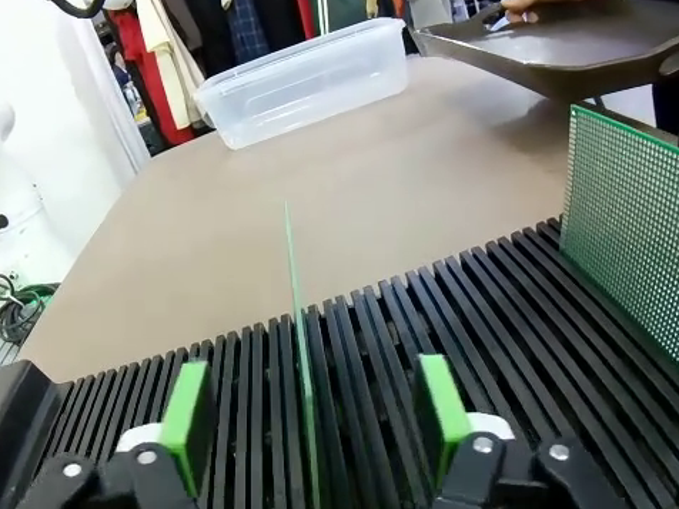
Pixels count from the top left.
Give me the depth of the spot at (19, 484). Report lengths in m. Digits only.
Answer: 0.204
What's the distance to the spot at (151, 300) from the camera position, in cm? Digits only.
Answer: 38.1
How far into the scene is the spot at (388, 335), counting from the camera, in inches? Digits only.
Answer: 9.2
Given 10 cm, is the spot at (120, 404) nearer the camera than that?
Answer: No.
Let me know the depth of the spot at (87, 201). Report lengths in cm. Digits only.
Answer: 182.7
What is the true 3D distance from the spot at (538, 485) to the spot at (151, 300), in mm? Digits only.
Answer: 342
